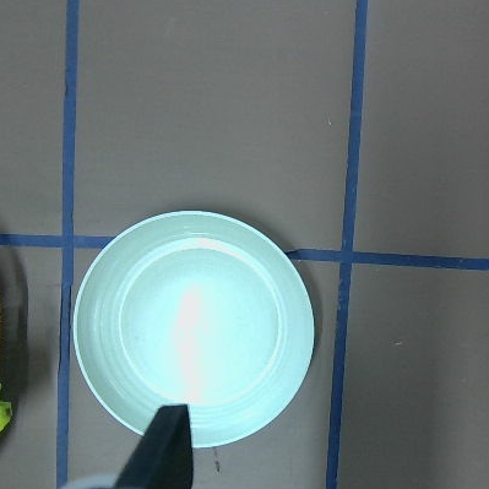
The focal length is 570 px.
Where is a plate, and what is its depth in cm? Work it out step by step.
Position in the image: (193, 307)
Endpoints: (77, 299), (310, 355)
Span in pixels = sqrt((310 - 77)^2 + (355 - 299)^2) = 240 px
Actual span: about 19.8 cm
Depth = focal length * actual span / span in pixels = 570 * 19.8 / 240 = 47.0 cm
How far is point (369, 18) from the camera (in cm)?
48.0
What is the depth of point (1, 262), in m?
0.49
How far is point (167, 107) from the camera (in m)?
0.48
